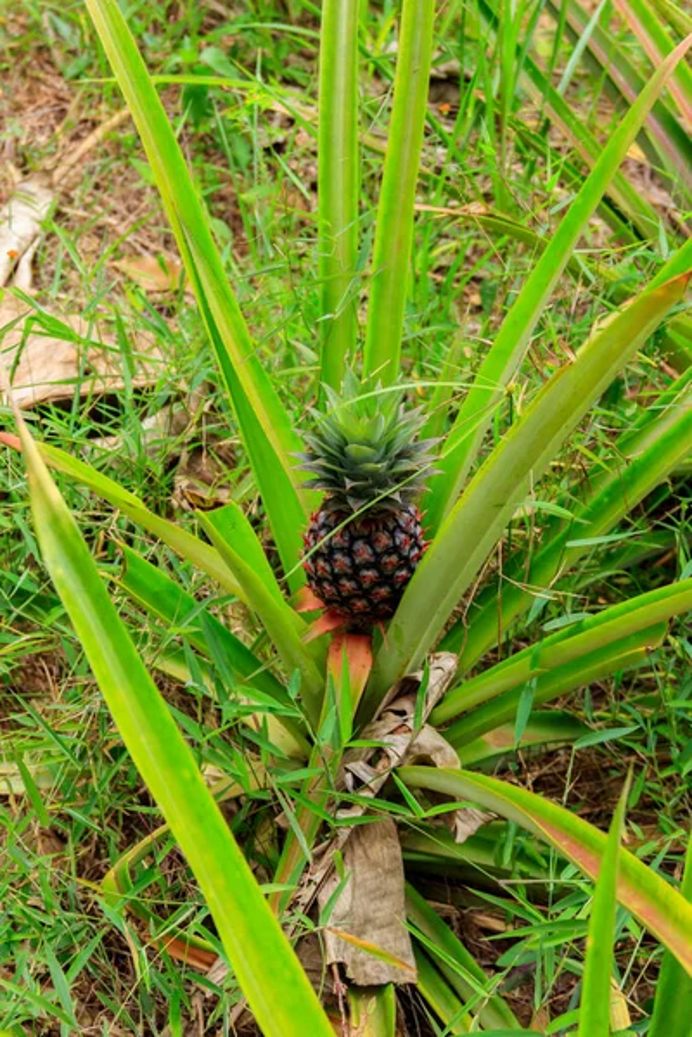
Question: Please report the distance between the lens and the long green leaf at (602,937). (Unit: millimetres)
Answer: 1153 millimetres.

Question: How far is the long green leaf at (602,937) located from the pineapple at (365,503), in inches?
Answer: 18.7 inches.

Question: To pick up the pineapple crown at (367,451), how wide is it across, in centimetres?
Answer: 11.8 centimetres.

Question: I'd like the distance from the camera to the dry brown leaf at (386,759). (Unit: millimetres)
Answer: 1511 millimetres.

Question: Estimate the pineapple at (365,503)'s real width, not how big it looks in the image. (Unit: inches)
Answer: 3.9 inches.

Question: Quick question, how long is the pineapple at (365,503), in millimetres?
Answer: 202 millimetres.

